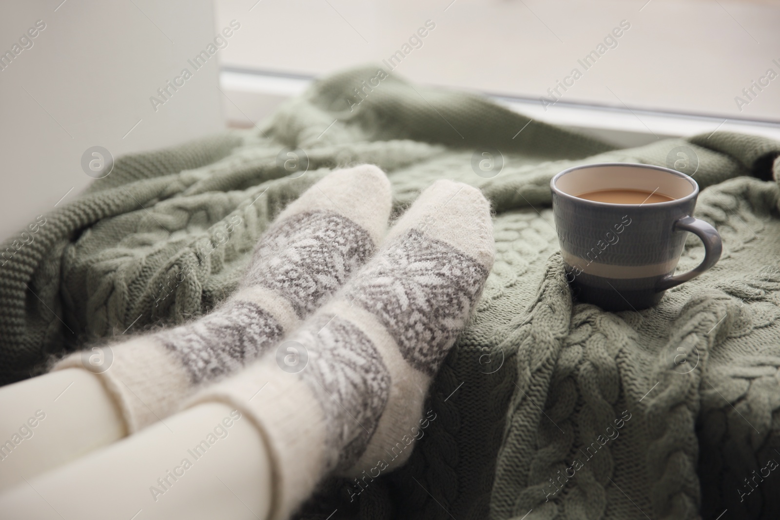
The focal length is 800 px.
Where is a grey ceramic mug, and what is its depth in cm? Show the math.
Location: (628, 233)
Edge pixels: (553, 213), (718, 258)
Span in pixels = sqrt((718 - 553)^2 + (258 - 213)^2) = 171 px
Physical span ≈ 11.3 cm
Distance = focal length * physical span / span in pixels = 800 * 11.3 / 171 = 52.9 cm
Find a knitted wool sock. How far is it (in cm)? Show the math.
Location: (258, 298)
Edge pixels: (120, 408), (389, 185)
Span in pixels = sqrt((389 - 120)^2 + (408 - 185)^2) = 349 px
Physical span ≈ 25.2 cm
Distance = focal length * physical span / span in pixels = 800 * 25.2 / 349 = 57.8 cm
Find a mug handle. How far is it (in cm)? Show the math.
Location: (709, 251)
Edge pixels: (665, 290), (709, 224)
Span in pixels = sqrt((709 - 665)^2 + (290 - 224)^2) = 79 px
Physical span ≈ 5.0 cm
Distance = focal length * physical span / span in pixels = 800 * 5.0 / 79 = 50.6 cm
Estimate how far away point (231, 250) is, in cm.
67.2
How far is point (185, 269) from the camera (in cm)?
62.5
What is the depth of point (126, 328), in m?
0.633
